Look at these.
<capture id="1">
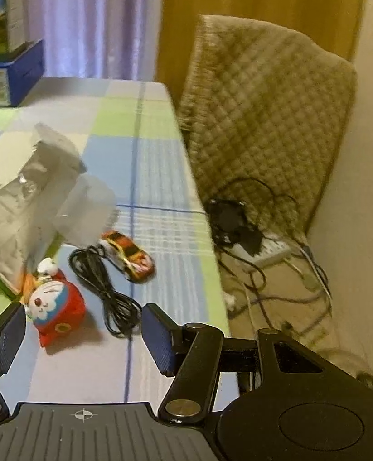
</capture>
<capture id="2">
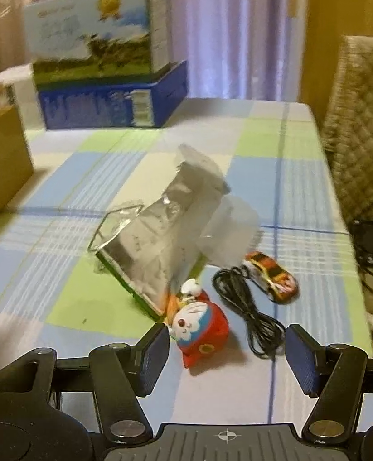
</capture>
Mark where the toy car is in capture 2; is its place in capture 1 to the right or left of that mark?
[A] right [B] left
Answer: [B]
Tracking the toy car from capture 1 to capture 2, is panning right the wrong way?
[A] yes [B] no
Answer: [B]
